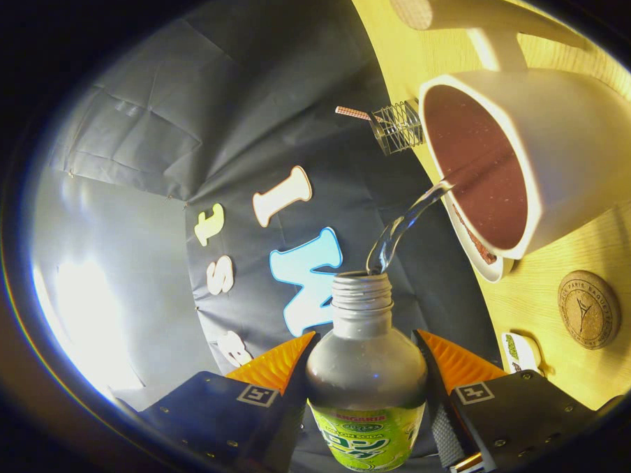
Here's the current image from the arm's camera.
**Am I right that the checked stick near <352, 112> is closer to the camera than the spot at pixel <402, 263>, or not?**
yes

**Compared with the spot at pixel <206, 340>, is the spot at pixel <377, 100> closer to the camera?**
yes

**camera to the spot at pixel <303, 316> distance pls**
28.5 in

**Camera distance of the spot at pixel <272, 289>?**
32.2 in

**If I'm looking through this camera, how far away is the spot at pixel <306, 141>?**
35.2 in

